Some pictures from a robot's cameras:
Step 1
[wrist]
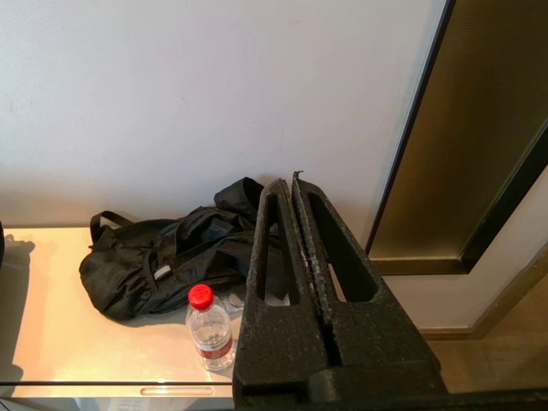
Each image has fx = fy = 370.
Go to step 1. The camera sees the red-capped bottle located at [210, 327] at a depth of 490 millimetres.
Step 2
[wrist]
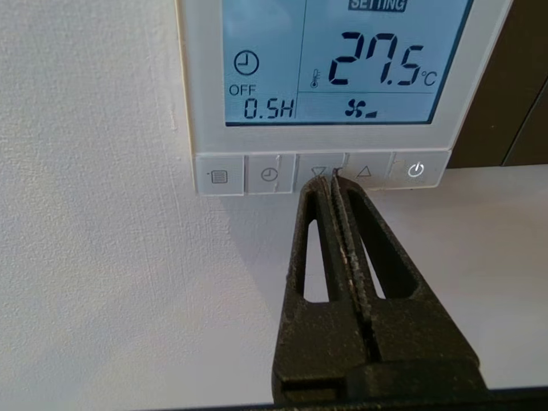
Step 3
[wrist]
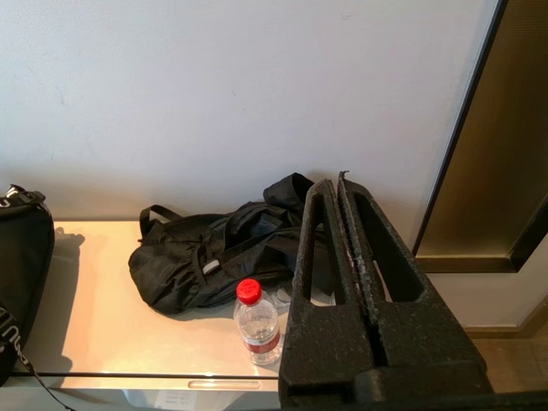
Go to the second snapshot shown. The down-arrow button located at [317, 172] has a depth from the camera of 120 millimetres.
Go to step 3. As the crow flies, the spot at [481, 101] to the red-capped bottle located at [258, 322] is 489 millimetres.
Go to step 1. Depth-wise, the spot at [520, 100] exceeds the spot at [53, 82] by 94 millimetres.
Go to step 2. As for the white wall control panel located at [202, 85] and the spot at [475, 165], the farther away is the spot at [475, 165].
